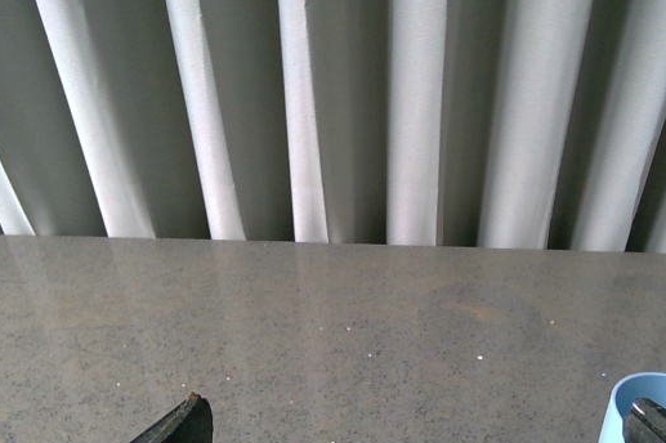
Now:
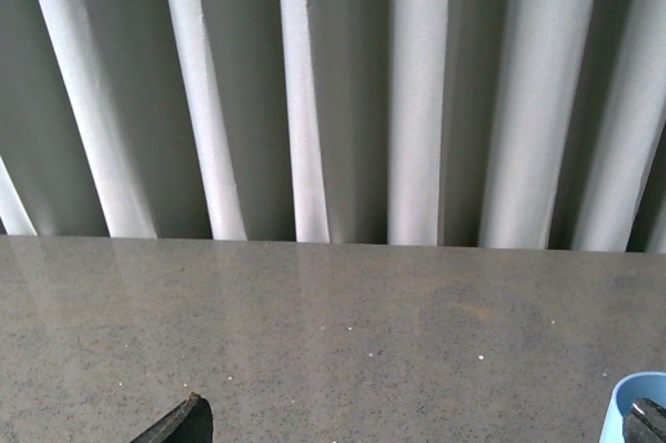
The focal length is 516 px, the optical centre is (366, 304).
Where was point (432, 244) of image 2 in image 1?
[431, 243]
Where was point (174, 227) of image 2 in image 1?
[172, 227]
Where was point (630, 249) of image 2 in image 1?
[629, 249]
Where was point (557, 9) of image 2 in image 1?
[556, 9]
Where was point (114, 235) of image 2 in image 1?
[112, 235]
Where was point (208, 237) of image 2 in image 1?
[206, 237]
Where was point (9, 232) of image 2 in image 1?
[7, 232]
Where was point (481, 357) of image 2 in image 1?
[480, 357]
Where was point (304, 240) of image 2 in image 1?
[303, 240]
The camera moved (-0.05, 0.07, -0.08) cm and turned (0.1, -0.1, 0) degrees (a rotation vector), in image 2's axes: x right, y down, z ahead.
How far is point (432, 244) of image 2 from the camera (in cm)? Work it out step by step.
Match in image 1: (431, 243)
Lens distortion: small
Corrected for the turn = (431, 243) rotated by (-0.1, 0.1, 0) degrees = (432, 244)
Shift in x = 432 - 432 = 0 px, too small to triangulate
Estimated depth: about 72.0 cm
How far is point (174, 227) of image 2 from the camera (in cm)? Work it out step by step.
Match in image 1: (172, 227)
Lens distortion: small
Corrected for the turn = (172, 227) rotated by (-0.1, 0.1, 0) degrees = (173, 228)
Shift in x = 173 - 174 = -1 px, too small to triangulate
Estimated depth: about 74.6 cm
